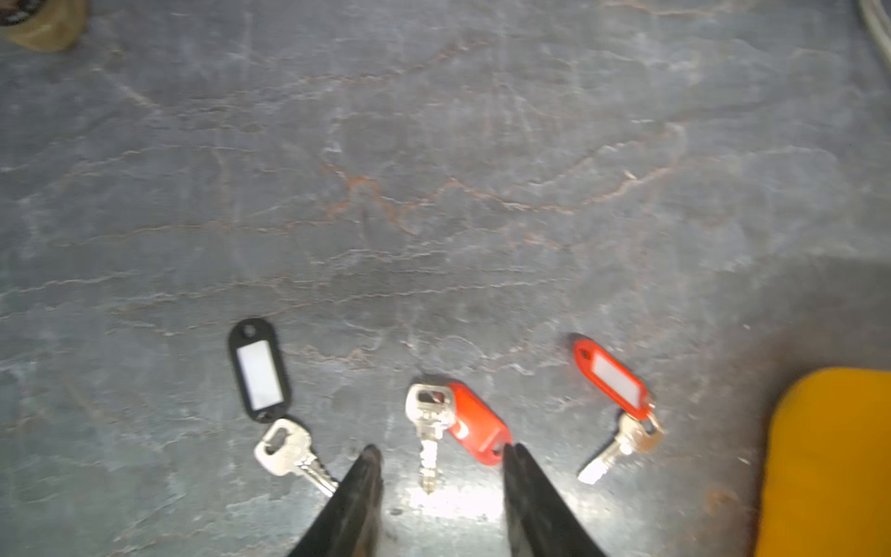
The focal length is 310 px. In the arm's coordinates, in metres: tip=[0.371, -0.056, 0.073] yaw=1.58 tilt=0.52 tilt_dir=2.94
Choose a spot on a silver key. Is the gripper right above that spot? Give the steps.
Silver key: pixel (431, 399)
Where the gripper would land: (427, 392)
Gap right in the image ≈ 0.002 m
Gap up in the image ≈ -0.004 m
Image right, in the arm's axes = (cos(yaw), sin(yaw)) = (cos(1.58), sin(1.58)) = (-0.009, 1.000)
Image up, in the arm's axes = (-sin(yaw), cos(yaw)) = (-1.000, -0.009)
Move = gap right * image right + gap up * image up = 0.002 * (-0.009, 1.000) + (-0.004) * (-1.000, -0.009) = (0.004, 0.002) m
New position = tip + move = (0.371, -0.056) + (0.004, 0.002) = (0.375, -0.054) m
Length of the move = sqrt(0.004^2 + 0.002^2) = 0.004 m
Lined up (within 0.02 m)? 0.004 < 0.02, so yes
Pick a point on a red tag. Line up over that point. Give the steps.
Red tag: pixel (608, 374)
Where the gripper would land: (427, 392)
Gap right in the image ≈ 0.094 m
Gap up in the image ≈ 0.006 m
Image right, in the arm's axes = (cos(yaw), sin(yaw)) = (cos(1.58), sin(1.58)) = (-0.009, 1.000)
Image up, in the arm's axes = (-sin(yaw), cos(yaw)) = (-1.000, -0.009)
Move = gap right * image right + gap up * image up = 0.094 * (-0.009, 1.000) + 0.006 * (-1.000, -0.009) = (-0.007, 0.094) m
New position = tip + move = (0.371, -0.056) + (-0.007, 0.094) = (0.364, 0.038) m
Length of the move = sqrt((-0.007)^2 + 0.094^2) = 0.094 m
Lined up before moving (within 0.02 m)? 0.094 >= 0.02, so no
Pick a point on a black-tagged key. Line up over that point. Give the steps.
Black-tagged key: pixel (255, 352)
Where the gripper would land: (427, 392)
Gap right in the image ≈ -0.085 m
Gap up in the image ≈ 0.020 m
Image right, in the arm's axes = (cos(yaw), sin(yaw)) = (cos(1.58), sin(1.58)) = (-0.009, 1.000)
Image up, in the arm's axes = (-sin(yaw), cos(yaw)) = (-1.000, -0.009)
Move = gap right * image right + gap up * image up = -0.085 * (-0.009, 1.000) + 0.020 * (-1.000, -0.009) = (-0.019, -0.085) m
New position = tip + move = (0.371, -0.056) + (-0.019, -0.085) = (0.352, -0.141) m
Length of the move = sqrt((-0.019)^2 + (-0.085)^2) = 0.087 m
Lined up before moving (within 0.02 m)? 0.087 >= 0.02, so no
